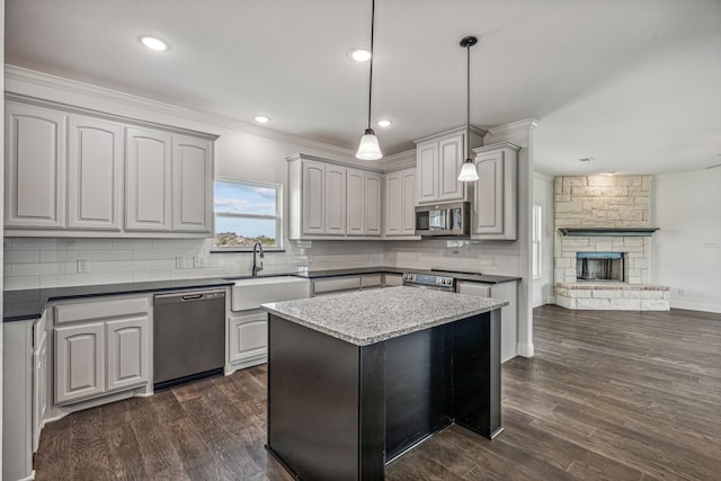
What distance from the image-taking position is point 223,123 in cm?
402

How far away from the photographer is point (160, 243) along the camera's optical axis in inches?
140

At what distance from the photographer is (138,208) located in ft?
10.5

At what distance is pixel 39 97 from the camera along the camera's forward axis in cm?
276

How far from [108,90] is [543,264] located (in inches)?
288

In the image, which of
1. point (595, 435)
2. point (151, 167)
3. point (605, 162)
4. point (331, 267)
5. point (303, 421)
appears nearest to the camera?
point (303, 421)

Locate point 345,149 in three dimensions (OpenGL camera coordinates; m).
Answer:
(-0.22, 1.34, -5.25)

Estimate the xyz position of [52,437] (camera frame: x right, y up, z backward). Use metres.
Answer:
(-2.09, -1.34, -2.43)

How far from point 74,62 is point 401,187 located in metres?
3.73

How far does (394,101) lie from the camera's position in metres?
3.56

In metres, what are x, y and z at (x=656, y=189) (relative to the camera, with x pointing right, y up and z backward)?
(5.89, 1.01, -7.12)

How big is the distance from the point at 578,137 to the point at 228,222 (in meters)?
4.57

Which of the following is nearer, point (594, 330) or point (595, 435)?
point (595, 435)

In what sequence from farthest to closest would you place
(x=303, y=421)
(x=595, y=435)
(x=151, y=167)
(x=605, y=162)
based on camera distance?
(x=605, y=162) → (x=151, y=167) → (x=595, y=435) → (x=303, y=421)

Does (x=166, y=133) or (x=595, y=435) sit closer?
(x=595, y=435)

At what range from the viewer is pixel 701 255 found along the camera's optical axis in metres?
6.61

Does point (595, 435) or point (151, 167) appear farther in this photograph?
point (151, 167)

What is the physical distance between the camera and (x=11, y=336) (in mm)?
1981

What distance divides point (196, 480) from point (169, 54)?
9.44 feet

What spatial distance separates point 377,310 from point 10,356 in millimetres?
2052

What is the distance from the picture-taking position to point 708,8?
2.17 m

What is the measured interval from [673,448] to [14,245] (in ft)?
16.6

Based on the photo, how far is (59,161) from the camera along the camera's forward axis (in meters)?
2.83
